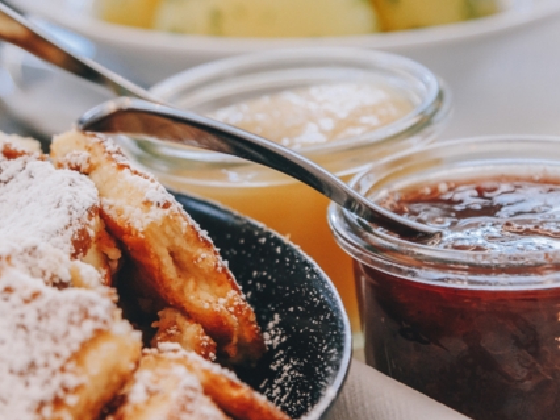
For a two-finger grasp, how wide is the glass jar of applesauce seen at (301,120) in centimeters? Tell me briefly. 7.3 cm wide.
What distance separates the glass jar of applesauce seen at (301,120) from the camera in centimeters? Tell me briefly. 40.7 cm from the camera.
